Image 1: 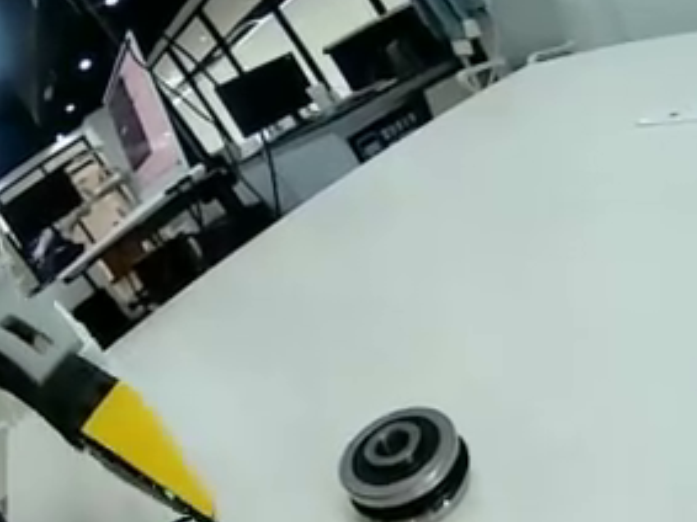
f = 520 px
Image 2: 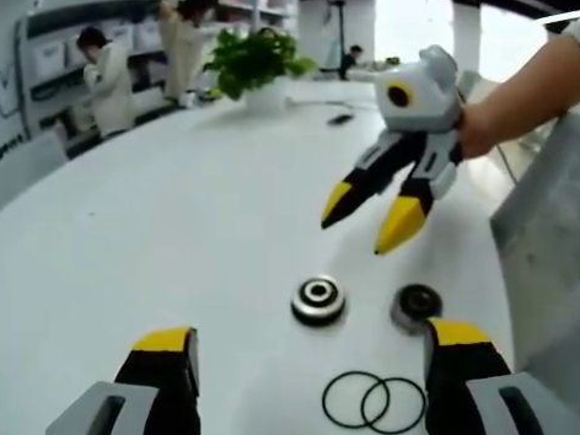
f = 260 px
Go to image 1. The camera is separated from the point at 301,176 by 95.4 inches.
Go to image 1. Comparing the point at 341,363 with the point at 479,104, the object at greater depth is the point at 479,104.
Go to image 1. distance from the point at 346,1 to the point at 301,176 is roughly 76.1 inches
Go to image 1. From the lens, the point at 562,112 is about 22.1 inches away.
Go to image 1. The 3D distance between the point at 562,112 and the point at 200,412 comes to 20.2 inches.
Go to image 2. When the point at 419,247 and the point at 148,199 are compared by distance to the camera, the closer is the point at 419,247.
